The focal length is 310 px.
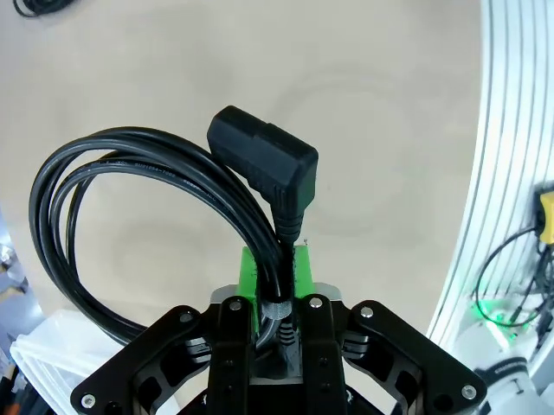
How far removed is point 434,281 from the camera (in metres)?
0.317

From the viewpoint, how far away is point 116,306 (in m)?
0.376

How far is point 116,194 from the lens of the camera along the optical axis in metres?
0.305

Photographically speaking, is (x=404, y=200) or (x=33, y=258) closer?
(x=404, y=200)

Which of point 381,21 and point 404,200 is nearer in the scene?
point 381,21

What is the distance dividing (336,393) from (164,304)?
0.337m

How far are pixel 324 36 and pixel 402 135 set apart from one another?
109 mm

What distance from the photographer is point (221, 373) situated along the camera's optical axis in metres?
0.081

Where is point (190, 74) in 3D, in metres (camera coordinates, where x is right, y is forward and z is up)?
(-0.075, 0.250, 0.121)

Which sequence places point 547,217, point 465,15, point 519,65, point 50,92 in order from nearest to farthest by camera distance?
point 465,15 → point 50,92 → point 519,65 → point 547,217

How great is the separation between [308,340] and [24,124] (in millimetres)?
390

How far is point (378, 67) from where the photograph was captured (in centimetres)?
23.5

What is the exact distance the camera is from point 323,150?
0.884 feet

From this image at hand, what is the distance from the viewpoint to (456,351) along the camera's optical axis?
1.730ft

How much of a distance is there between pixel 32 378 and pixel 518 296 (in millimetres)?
879

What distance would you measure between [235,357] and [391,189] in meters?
0.235

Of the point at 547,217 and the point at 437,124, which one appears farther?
the point at 547,217

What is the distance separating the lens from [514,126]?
36.7 cm

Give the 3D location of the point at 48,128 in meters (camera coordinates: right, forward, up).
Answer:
(-0.257, 0.278, 0.095)

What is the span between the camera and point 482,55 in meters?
0.216

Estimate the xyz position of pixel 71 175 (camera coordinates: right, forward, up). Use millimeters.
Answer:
(-101, 131, 19)

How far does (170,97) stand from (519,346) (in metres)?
0.682

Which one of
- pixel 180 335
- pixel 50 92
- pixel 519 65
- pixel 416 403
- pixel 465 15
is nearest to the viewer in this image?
pixel 416 403
